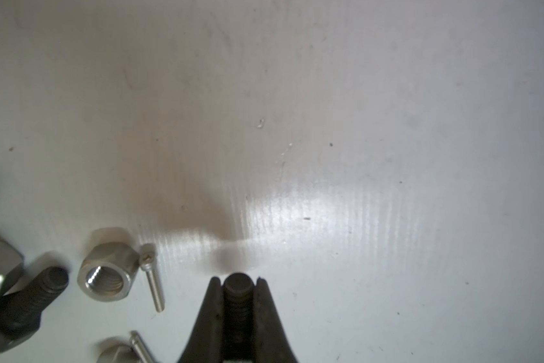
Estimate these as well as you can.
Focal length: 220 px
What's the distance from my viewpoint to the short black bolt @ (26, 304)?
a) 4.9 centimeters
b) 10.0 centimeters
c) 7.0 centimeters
b)
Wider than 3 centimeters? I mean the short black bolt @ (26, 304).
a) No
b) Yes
a)
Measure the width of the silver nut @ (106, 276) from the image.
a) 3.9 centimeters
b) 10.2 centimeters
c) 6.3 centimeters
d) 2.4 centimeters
d)
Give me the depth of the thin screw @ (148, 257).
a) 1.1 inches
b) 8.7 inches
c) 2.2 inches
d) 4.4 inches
d)
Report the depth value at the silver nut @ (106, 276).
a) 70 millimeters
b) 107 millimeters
b)
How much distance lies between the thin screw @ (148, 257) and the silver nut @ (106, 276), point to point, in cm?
2.1 centimeters
